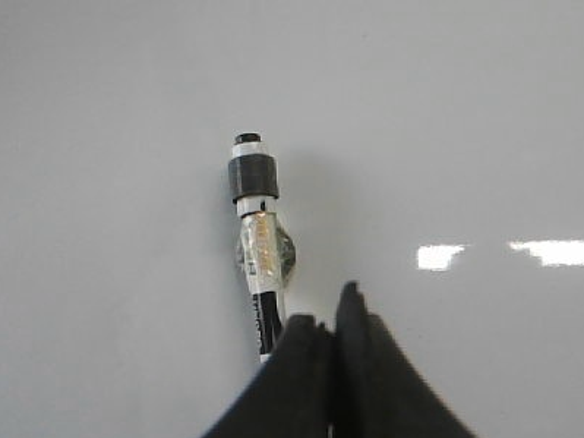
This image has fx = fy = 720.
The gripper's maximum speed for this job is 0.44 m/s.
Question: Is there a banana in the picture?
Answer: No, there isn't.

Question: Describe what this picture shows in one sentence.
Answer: A black-and-white marker is seen against a plain, glossy pale surface with bright reflections on the right, and a blurry dark gripper is at the bottom.

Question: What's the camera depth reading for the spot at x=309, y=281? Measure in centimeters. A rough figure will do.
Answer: 37

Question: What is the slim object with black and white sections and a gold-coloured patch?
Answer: A marker

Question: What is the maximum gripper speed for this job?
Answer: 0.44 m/s

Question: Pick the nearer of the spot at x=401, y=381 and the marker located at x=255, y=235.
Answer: spot at x=401, y=381

